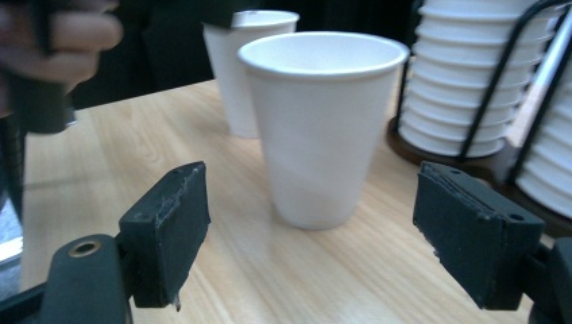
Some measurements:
Depth-wise, pixel (146, 139) exceeds pixel (68, 185) by 62 millimeters.
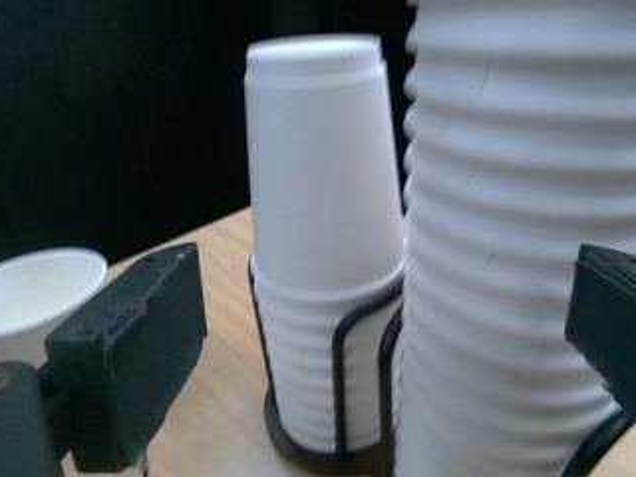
Depth-wise, pixel (92, 82) exceeds pixel (571, 48) by 964 millimeters.
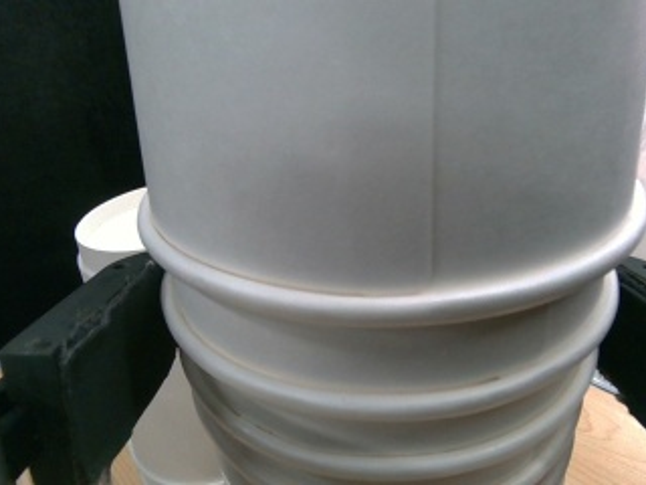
Depth-wise, pixel (71, 201) exceeds pixel (105, 225) by 944 millimeters.
